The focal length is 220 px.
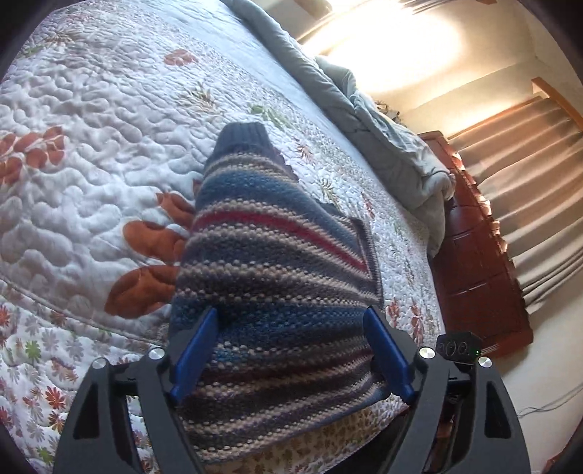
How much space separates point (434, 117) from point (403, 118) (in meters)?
0.335

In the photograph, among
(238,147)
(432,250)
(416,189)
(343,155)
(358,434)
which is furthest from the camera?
(432,250)

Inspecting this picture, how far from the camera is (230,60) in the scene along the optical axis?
1.346 feet

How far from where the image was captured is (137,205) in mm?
133

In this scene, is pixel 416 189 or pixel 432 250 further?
pixel 432 250

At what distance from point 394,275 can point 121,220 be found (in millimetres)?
560

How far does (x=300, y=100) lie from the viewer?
0.655 metres

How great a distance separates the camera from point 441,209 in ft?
3.322

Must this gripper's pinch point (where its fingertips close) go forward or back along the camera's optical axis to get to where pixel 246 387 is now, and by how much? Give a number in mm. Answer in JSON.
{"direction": "back", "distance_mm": 30}

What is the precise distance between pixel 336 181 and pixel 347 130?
49.7 cm

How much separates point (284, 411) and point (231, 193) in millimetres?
143

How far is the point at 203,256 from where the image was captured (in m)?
0.115

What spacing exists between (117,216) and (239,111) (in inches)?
11.53

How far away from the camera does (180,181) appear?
17.3 cm

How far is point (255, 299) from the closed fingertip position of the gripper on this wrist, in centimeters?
2.6

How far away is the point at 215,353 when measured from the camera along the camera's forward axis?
3.82 inches

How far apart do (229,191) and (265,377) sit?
11.6cm

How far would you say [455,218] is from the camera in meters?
1.131

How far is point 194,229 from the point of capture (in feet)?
0.435

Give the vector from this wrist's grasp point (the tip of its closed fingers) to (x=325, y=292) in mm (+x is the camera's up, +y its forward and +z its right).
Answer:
(6, 10, 22)

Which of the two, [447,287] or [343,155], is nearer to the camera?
[343,155]

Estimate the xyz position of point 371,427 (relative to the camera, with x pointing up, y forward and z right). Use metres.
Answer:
(-0.279, 0.248, 0.124)

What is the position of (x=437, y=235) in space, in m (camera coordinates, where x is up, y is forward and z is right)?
(0.071, 1.046, 0.811)

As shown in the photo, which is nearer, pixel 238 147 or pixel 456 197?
pixel 238 147

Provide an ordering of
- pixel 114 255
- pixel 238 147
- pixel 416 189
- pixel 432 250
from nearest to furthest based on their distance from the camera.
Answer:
pixel 114 255, pixel 238 147, pixel 416 189, pixel 432 250

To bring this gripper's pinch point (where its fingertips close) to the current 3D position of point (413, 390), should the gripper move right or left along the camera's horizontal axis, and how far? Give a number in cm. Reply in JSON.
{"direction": "right", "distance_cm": 4.2}

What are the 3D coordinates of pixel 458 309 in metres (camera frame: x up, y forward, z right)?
(-0.332, 0.935, 0.916)
